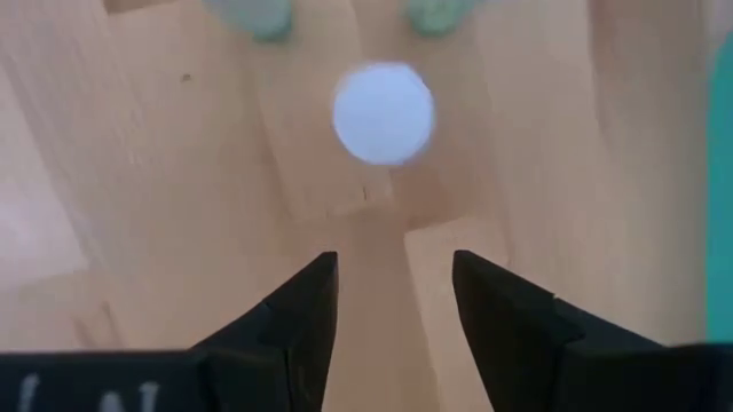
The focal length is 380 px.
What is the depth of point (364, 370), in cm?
18.0
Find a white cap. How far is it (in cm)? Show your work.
Position in the image: (383, 104)
Edges: (333, 114), (433, 114)
Apparent span = 433 - 333 = 100 px
Actual span: about 2.5 cm
Distance = focal length * actual span / apparent span = 380 * 2.5 / 100 = 9.5 cm
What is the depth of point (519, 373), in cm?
7.2
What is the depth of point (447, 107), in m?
0.154
